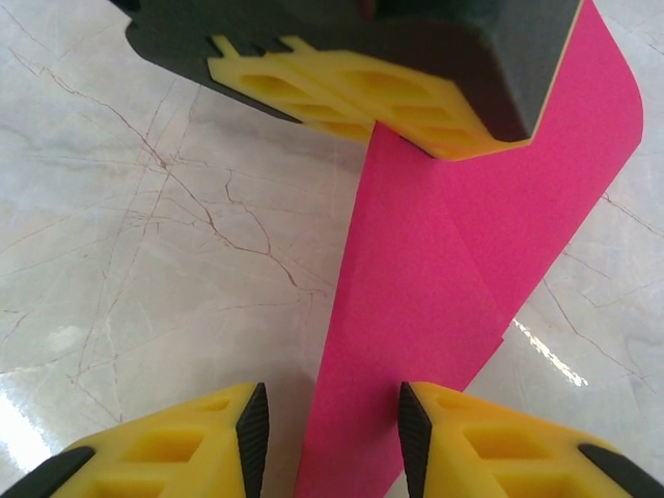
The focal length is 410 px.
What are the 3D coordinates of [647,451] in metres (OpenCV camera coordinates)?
(0.094, 0.059, 0.118)

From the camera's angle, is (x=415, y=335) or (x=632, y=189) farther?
(x=632, y=189)

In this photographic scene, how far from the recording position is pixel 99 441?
65mm

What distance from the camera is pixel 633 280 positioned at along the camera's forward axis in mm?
134

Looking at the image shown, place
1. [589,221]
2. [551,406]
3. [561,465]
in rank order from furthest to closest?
[589,221], [551,406], [561,465]

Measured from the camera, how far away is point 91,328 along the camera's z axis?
10.3 centimetres

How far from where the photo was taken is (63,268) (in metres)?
0.106

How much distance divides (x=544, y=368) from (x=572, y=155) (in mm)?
70

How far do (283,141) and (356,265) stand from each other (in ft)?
0.176

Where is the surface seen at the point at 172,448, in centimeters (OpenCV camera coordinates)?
(-2.7, 3.5, 7.1)

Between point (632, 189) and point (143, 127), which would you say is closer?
point (143, 127)

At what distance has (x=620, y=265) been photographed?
0.135m

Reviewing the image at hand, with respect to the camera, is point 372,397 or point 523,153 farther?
point 523,153

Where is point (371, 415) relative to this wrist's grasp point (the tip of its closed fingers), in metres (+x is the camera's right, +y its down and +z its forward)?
(0.010, 0.006, 0.008)

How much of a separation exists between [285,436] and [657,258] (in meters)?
0.136

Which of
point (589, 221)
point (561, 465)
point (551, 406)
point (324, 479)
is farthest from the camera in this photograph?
point (589, 221)

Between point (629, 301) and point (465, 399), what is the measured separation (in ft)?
0.297

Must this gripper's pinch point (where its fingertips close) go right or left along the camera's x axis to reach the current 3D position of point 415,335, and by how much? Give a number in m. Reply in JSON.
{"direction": "right", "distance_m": 0.021}

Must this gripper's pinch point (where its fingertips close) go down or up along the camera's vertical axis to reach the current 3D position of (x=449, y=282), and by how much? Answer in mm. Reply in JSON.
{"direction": "up", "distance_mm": 26}

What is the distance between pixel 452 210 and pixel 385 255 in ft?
0.083

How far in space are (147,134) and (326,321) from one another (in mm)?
76

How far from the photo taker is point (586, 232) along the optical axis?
5.38 inches

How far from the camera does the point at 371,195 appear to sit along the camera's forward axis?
0.091 meters

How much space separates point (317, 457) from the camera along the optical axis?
3.76 inches

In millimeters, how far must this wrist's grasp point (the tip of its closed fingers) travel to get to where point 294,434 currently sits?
19

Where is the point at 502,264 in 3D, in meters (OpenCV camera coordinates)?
(0.052, 0.004, 0.121)

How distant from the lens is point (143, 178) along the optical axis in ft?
0.382
